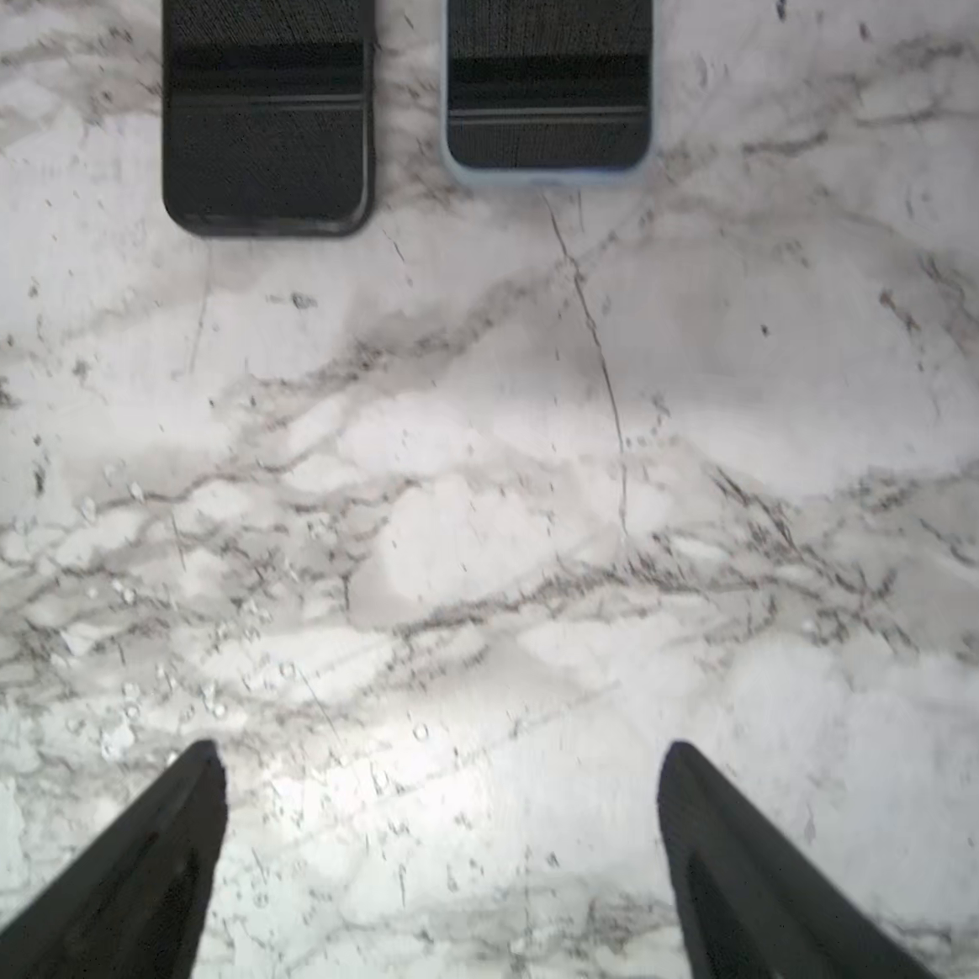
If the gripper visits the black phone near <267, 101> and then comes home, is the outward part of the trip rightward as seen from the wrist camera?
no
Suppose I flip the picture like a mirror. Where does the black phone near <267, 101> land relative to the blue-cased phone near <549, 76>: left or right?
right
